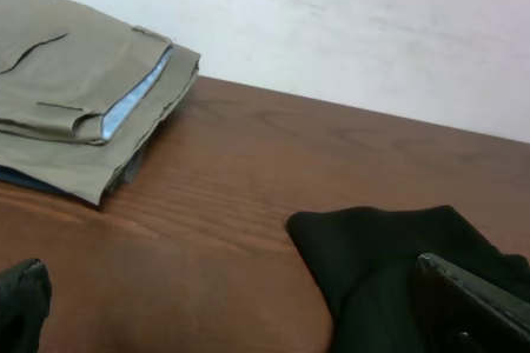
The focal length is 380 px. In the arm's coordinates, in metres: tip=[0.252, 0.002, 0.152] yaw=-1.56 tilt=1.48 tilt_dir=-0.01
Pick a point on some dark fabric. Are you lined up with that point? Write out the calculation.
Dark fabric: pixel (362, 245)
Where the gripper would land, going straight down: below the picture
Error right in the picture ~ 0.157 m
Error up in the picture ~ 0.182 m
Picture right, in the arm's axes = (cos(yaw), sin(yaw)) = (cos(-1.56), sin(-1.56)) = (0.011, -1.000)
Picture up, in the arm's axes = (-sin(yaw), cos(yaw)) = (1.000, 0.011)
Move = error right * picture right + error up * picture up = 0.157 * (0.011, -1.000) + 0.182 * (1.000, 0.011) = (0.184, -0.155) m
New position = tip + move = (0.252, 0.002) + (0.184, -0.155) = (0.436, -0.153) m
Length of the move = sqrt(0.184**2 + (-0.155)**2) = 0.241 m
Lined up (within 0.02 m)? 0.241 >= 0.02, so no
